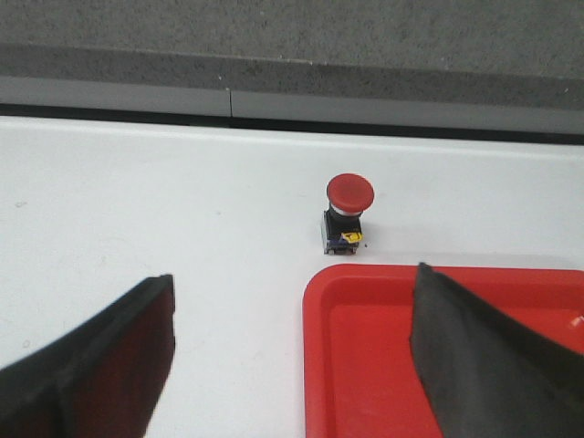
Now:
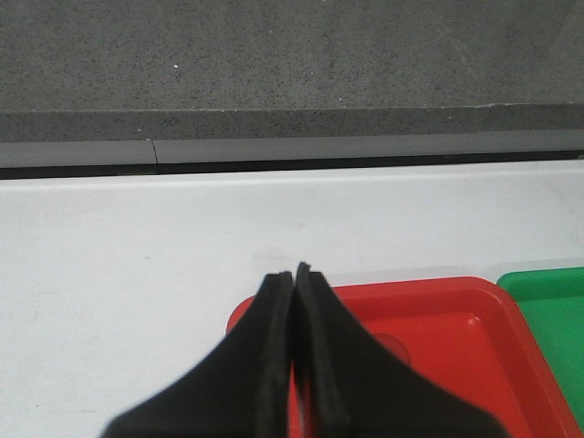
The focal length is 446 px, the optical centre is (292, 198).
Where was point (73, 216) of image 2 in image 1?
[145, 164]
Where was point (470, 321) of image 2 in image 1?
[574, 320]
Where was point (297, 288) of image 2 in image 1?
on the gripper
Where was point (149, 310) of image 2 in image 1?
[219, 269]
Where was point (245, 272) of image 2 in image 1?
[320, 240]
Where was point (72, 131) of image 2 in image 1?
[151, 74]
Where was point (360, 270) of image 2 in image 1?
[447, 251]
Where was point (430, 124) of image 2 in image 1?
[541, 96]
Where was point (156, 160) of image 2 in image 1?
[230, 112]
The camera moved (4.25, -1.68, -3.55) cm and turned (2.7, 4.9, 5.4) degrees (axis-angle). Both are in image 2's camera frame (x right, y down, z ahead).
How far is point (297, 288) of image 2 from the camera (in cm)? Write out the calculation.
In image 1: it moves with the camera, so can't triangulate
Depth ≈ 11.3 cm
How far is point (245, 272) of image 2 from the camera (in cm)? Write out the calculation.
In image 1: (320, 240)
Lens distortion: small
Corrected for the turn = (320, 240) rotated by (-2.7, -4.9, -5.4) degrees = (287, 260)
Shift in x = 287 − 245 = 42 px
Pixels from centre = 287 − 292 = -5 px
Depth = (focal length × move right − pixels from centre × move ahead) ÷ shift = (446 × 4.25 − (-5) × (-3.55)) ÷ 42 = (1895.5 − 17.75) ÷ 42 = 1877.75 ÷ 42 = 44.7 cm
